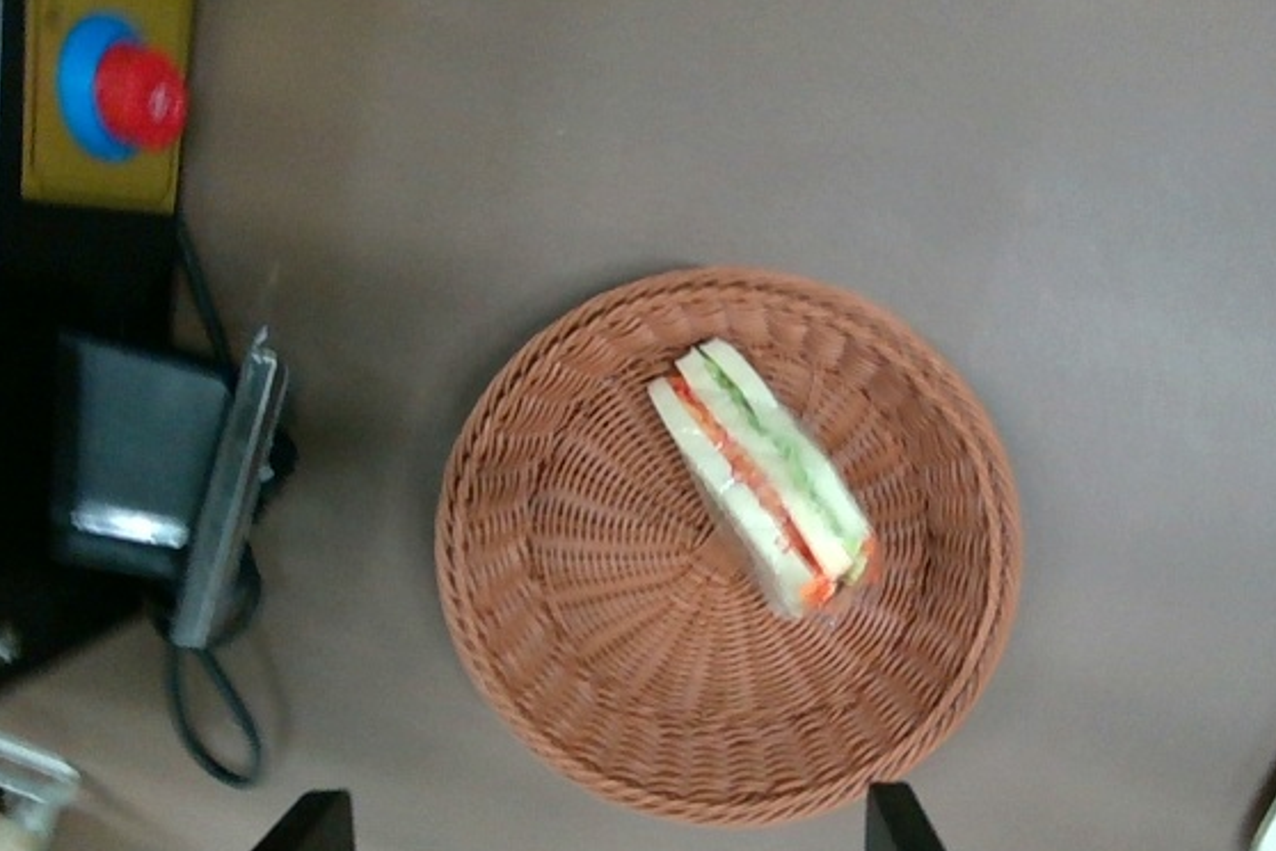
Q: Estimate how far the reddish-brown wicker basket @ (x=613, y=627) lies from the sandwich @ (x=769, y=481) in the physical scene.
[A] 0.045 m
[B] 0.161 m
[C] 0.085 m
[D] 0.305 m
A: [B]
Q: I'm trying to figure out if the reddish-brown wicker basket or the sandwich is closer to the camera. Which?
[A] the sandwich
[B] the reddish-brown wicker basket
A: [A]
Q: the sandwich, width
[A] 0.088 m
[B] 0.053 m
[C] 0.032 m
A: [B]
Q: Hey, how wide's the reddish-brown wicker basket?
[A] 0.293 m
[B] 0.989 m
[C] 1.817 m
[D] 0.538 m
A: [A]
